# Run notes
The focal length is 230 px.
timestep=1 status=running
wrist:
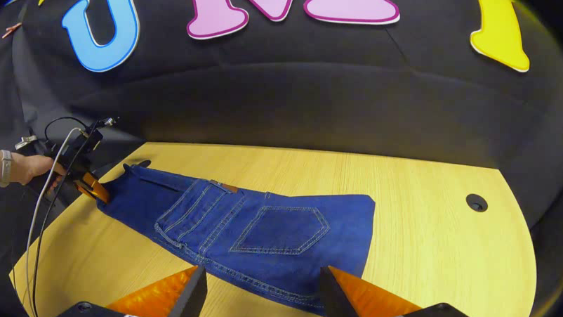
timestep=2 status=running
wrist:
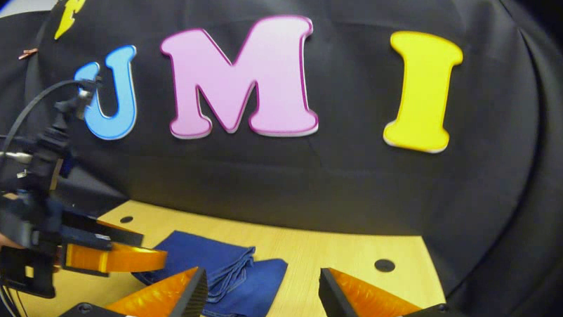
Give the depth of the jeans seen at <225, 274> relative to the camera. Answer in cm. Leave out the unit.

39.0

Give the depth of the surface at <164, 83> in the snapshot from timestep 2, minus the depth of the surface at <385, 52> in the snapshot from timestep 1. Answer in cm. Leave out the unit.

19.5

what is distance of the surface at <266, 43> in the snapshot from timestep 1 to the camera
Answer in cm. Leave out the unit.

35.9

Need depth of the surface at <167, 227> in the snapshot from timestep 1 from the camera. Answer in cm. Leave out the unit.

30.1

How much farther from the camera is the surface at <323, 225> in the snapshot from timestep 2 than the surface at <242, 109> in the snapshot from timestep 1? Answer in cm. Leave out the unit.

10.7

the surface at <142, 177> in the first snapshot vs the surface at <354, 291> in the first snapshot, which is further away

surface at <142, 177> in the first snapshot

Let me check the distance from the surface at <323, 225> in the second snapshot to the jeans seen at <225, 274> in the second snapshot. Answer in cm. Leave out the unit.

32.0

